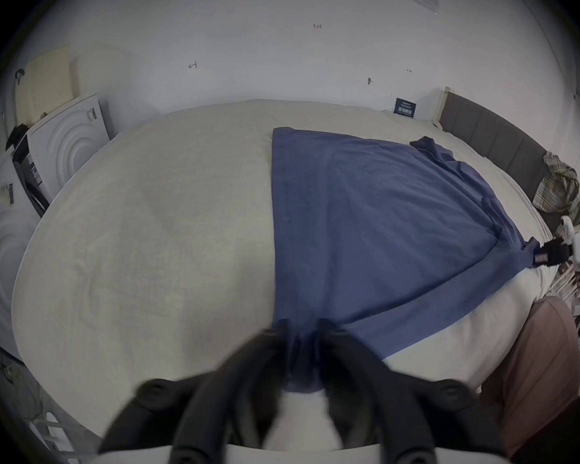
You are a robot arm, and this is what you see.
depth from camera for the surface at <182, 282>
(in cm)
Depth: 16.8 cm.
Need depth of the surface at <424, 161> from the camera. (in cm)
Somewhere near 35.6 cm.
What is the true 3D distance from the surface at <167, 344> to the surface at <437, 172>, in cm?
The distance is about 55.4 cm.
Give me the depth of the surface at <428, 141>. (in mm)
Looks like 381 mm.
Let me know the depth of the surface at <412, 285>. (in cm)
Its depth is about 16.9 cm.
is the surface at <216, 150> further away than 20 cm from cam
Yes.
